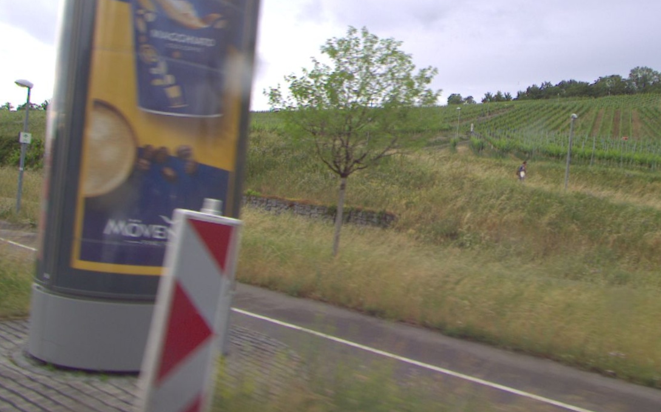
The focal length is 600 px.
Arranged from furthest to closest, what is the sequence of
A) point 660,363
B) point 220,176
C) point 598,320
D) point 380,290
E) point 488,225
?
point 488,225 > point 380,290 > point 598,320 > point 660,363 > point 220,176

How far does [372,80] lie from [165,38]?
9349 mm

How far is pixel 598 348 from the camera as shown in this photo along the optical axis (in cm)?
808

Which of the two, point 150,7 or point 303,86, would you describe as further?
point 303,86

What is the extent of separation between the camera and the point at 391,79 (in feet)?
47.0

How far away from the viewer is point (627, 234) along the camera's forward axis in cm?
2065

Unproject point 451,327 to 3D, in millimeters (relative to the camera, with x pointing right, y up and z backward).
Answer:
(1872, -1809, -9038)

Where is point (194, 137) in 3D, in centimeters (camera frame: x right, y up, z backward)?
(-95, 47, -449)

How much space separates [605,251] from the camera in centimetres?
1983

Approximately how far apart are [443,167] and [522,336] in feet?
74.8

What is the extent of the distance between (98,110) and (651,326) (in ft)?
25.8

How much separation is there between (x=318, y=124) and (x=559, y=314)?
6029 millimetres

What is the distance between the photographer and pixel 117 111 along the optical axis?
436 centimetres

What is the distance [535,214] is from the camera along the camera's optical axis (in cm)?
2307

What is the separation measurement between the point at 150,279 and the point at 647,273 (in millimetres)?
17578

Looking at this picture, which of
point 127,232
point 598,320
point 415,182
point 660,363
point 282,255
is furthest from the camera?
point 415,182

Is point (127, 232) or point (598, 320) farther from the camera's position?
point (598, 320)

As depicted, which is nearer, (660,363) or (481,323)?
(660,363)

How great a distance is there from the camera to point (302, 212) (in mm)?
26589

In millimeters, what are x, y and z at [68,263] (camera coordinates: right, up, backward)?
(-1744, -382, -4395)

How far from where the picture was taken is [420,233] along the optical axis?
2221 cm

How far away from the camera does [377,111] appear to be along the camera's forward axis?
1305 centimetres

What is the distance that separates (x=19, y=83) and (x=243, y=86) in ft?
55.5
